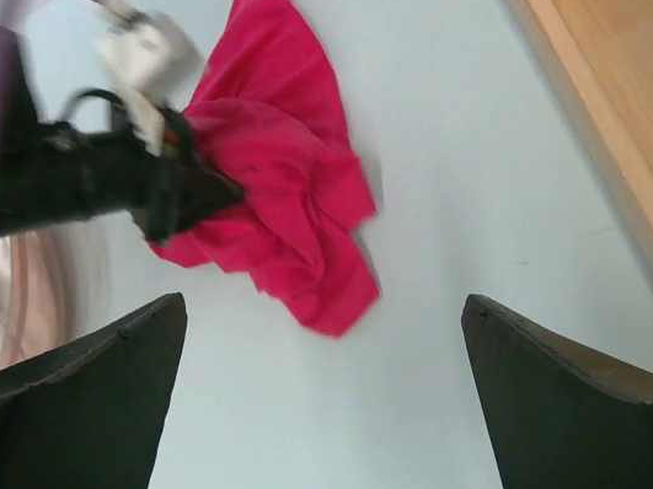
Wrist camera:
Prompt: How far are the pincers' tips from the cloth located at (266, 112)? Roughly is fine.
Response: 32 cm.

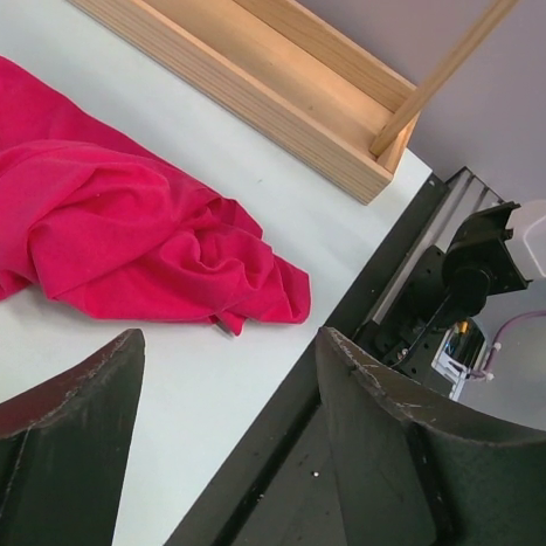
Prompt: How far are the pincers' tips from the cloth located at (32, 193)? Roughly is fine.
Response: 28 cm.

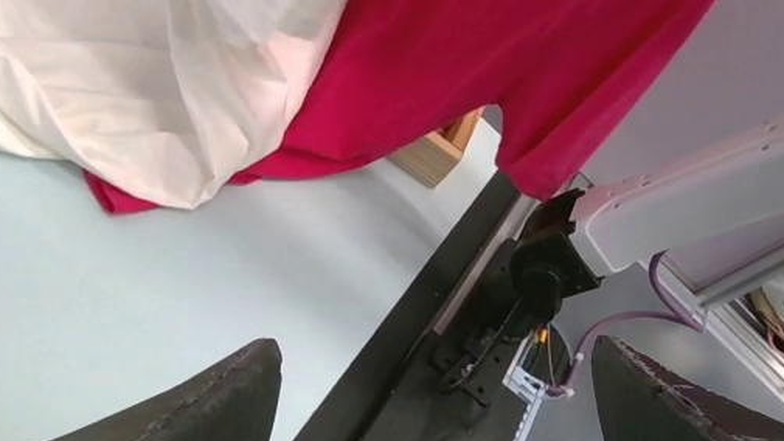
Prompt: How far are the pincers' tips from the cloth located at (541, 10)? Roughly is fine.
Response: 39 cm.

